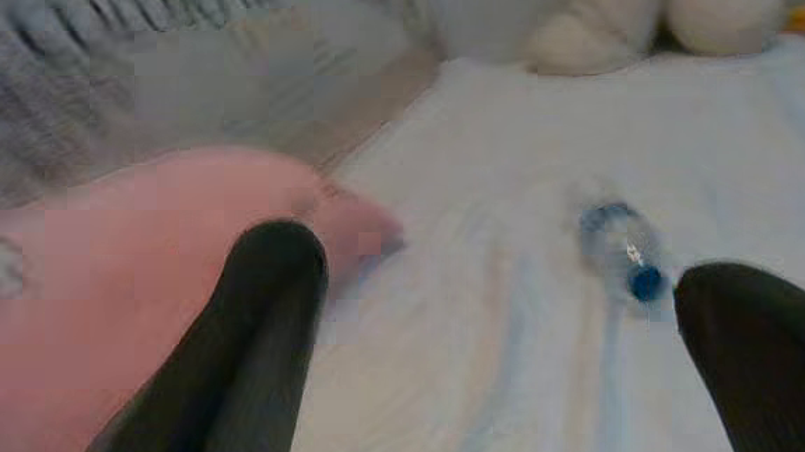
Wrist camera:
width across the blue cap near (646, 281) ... 2.7cm
